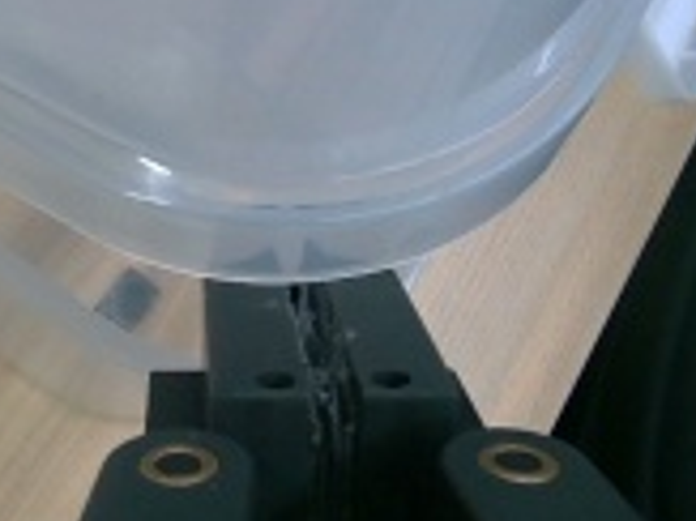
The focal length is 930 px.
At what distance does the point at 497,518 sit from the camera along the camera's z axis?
2.77 inches

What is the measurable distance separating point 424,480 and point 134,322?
157 mm

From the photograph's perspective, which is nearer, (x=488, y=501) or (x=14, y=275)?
(x=488, y=501)

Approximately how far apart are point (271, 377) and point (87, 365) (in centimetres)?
14.5

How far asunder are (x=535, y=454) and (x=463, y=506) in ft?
0.035

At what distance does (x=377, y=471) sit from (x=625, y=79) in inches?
9.73

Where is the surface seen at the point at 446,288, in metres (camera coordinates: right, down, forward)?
(0.026, 0.008, 0.264)

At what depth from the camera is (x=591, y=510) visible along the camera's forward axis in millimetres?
72

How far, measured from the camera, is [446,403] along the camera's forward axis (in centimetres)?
8.7

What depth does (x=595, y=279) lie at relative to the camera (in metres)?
0.283

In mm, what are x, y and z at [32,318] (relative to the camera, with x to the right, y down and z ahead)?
(-78, 14, 221)

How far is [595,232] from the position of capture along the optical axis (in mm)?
287

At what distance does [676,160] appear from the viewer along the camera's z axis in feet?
1.001

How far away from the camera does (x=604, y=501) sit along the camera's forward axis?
0.074m

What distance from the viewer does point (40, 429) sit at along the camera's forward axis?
215 mm
